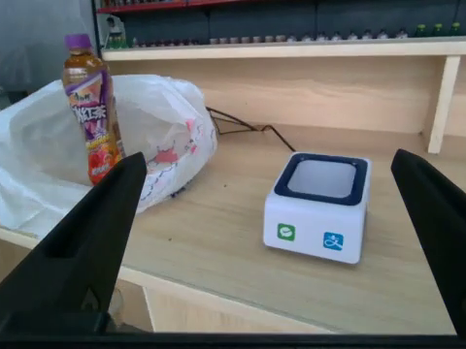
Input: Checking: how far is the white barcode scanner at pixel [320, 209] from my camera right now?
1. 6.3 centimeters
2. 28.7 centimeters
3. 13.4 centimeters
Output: 2
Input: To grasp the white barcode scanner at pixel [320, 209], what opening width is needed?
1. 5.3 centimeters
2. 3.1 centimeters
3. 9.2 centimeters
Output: 3
